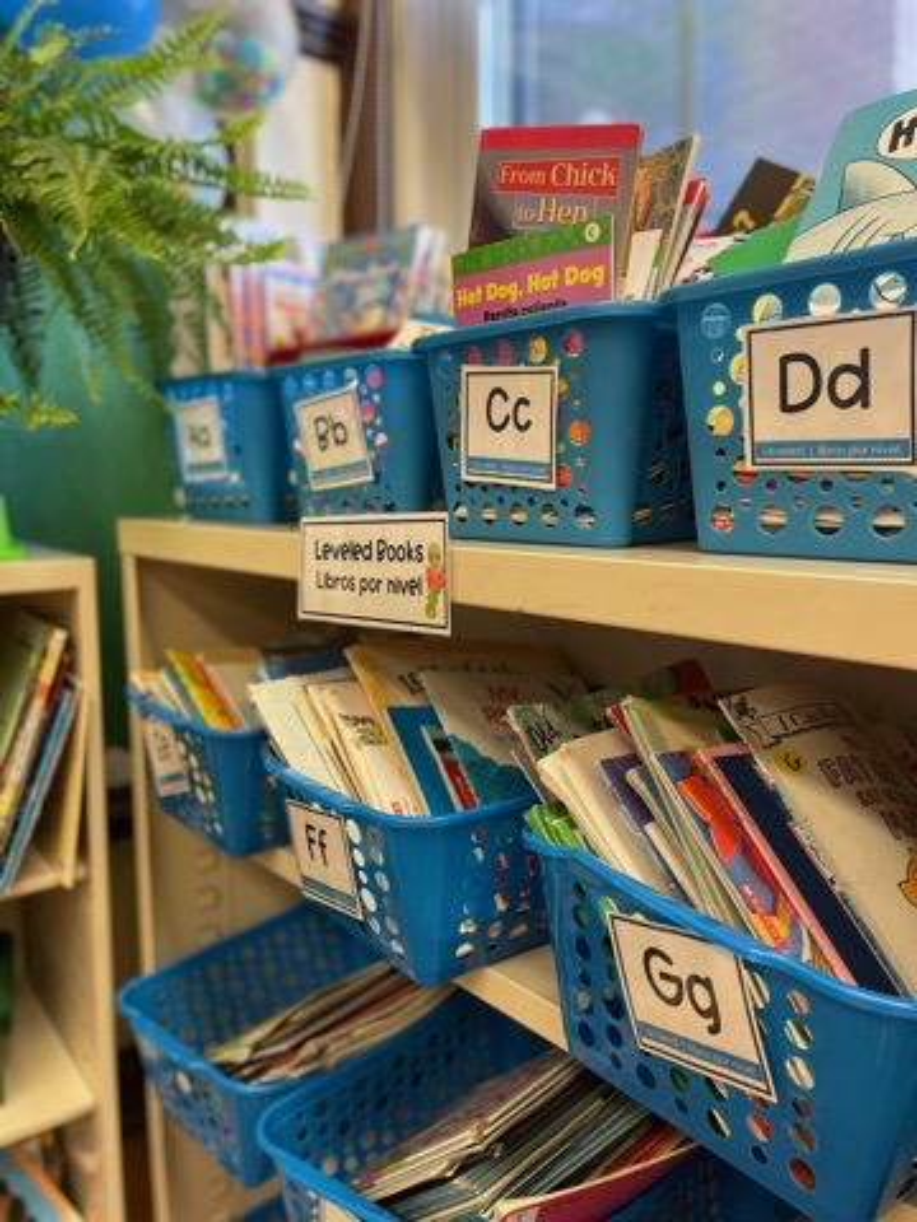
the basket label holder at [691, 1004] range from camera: 104 cm
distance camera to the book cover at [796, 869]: 106 cm
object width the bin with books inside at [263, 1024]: 24 cm
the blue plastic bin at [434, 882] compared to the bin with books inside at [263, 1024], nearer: the blue plastic bin
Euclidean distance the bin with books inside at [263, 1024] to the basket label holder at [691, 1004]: 69 cm
